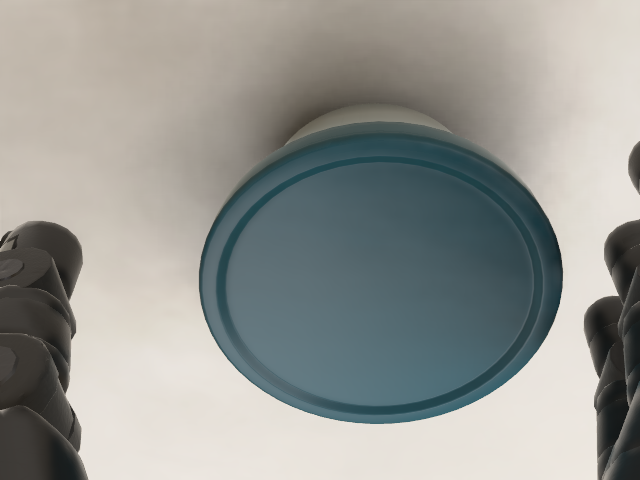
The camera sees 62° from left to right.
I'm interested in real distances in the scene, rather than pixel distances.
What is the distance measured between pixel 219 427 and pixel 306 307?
139 mm

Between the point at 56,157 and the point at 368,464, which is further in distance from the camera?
the point at 368,464

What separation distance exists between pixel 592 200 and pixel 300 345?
0.366 ft

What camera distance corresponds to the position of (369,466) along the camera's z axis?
0.263 meters

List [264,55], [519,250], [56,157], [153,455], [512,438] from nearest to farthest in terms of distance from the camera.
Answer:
[519,250] → [264,55] → [56,157] → [512,438] → [153,455]

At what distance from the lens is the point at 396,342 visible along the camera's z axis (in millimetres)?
148

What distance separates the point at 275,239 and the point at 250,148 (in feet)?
0.183

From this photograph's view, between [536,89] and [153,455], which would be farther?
[153,455]

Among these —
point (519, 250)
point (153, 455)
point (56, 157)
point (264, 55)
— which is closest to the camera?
point (519, 250)

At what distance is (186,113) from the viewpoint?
0.566 feet

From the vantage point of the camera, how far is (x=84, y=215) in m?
0.195

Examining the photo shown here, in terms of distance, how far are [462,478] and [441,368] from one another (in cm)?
14.3

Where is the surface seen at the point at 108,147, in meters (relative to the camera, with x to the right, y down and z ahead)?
(-0.072, -0.031, 0.180)

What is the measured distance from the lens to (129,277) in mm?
209

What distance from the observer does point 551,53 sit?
0.514 feet

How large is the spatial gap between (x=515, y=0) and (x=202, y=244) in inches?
5.13

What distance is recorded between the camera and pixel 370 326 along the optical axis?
146 millimetres

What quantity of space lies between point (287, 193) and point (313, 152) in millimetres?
13

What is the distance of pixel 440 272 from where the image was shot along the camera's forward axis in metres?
0.135

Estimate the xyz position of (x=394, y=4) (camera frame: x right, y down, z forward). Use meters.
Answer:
(0.021, -0.067, 0.152)

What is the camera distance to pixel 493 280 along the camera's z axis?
0.444ft

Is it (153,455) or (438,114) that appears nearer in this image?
(438,114)

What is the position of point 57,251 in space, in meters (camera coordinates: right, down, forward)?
(-0.063, 0.003, 0.128)
